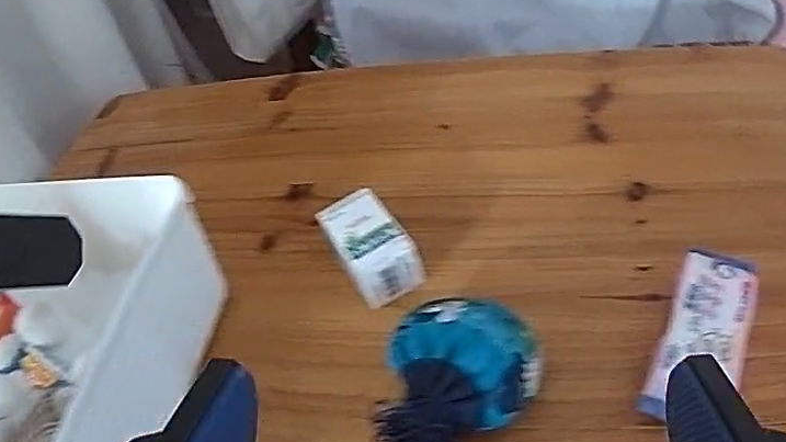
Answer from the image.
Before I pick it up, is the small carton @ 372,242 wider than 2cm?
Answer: yes
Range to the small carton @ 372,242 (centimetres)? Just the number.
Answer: 36.7
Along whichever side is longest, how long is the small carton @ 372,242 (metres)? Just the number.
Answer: 0.068
